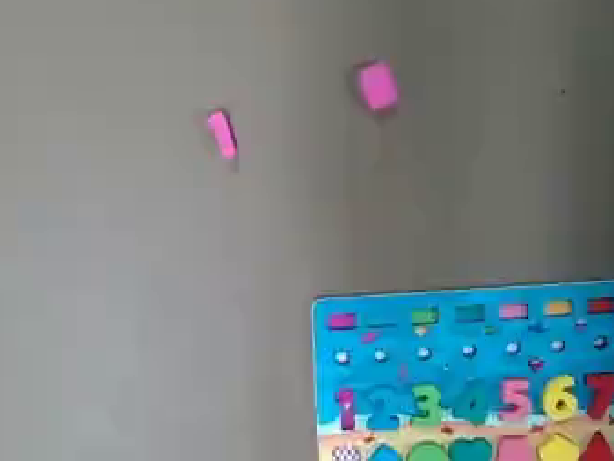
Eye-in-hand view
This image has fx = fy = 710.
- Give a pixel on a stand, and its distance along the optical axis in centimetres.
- I can't tell, because I don't see any stand.
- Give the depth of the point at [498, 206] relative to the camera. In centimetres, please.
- Approx. 62.2 centimeters.
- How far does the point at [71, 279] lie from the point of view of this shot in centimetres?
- Approx. 59.0 centimeters.
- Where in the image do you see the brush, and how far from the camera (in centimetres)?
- I can't tell, because I don't see any brush.
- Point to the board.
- [560, 385]
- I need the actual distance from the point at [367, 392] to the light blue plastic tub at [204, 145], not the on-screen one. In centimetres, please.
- This image doesn't seem to have a light blue plastic tub in it.
